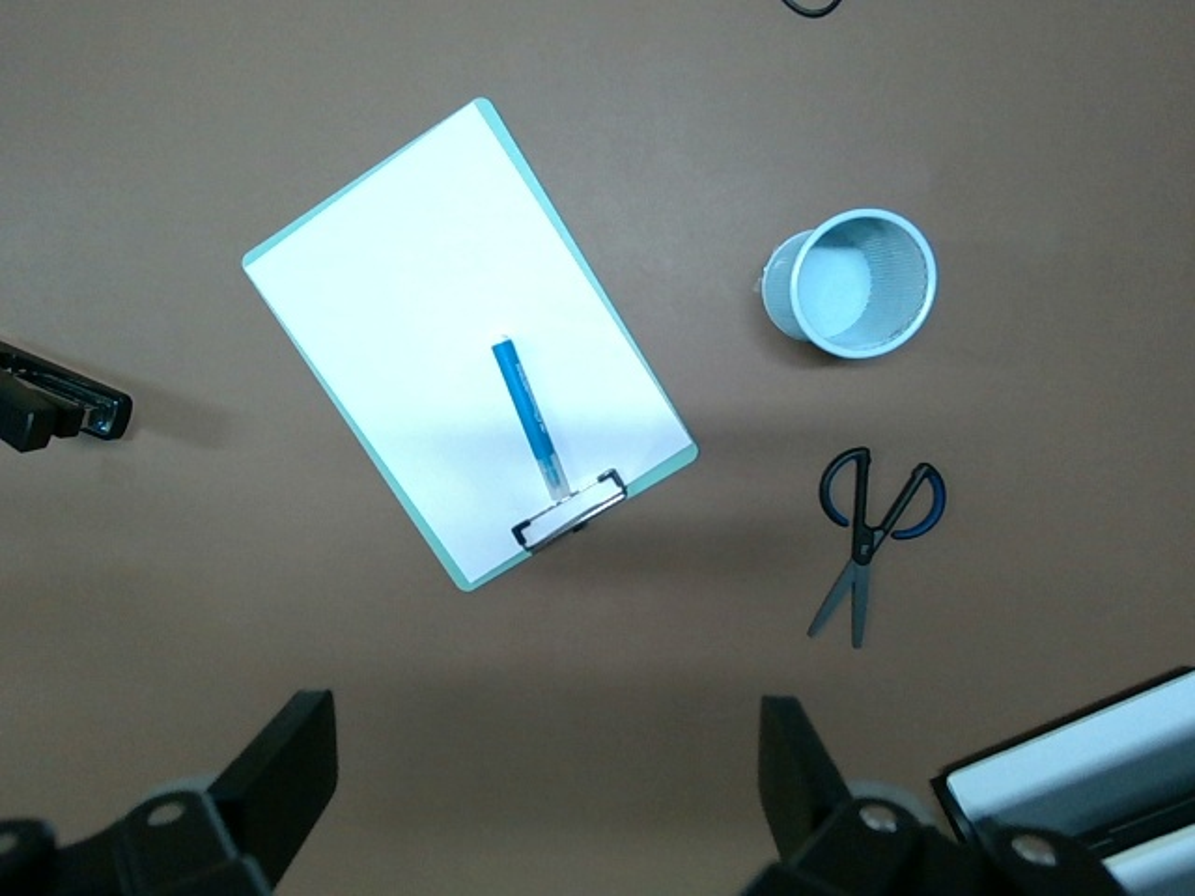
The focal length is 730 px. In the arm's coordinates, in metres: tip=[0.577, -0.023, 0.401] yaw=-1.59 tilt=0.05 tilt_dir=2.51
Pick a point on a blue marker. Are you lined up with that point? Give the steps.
Blue marker: at (508, 359)
Going straight down, the gripper lands at: (596, 449)
Error right in the image ≈ -0.064 m
Error up in the image ≈ 0.070 m
Image right, in the arm's axes = (cos(yaw), sin(yaw)) = (cos(-1.59), sin(-1.59)) = (-0.019, -1.000)
Image up, in the arm's axes = (-sin(yaw), cos(yaw)) = (1.000, -0.019)
Move = error right * image right + error up * image up = -0.064 * (-0.019, -1.000) + 0.070 * (1.000, -0.019) = (0.071, 0.063) m
Target = tip + move = (0.577, -0.023) + (0.071, 0.063) = (0.648, 0.040) m
Length of the move = sqrt(0.071^2 + 0.063^2) = 0.095 m
Lined up (within 0.02 m)? 0.095 >= 0.02, so no
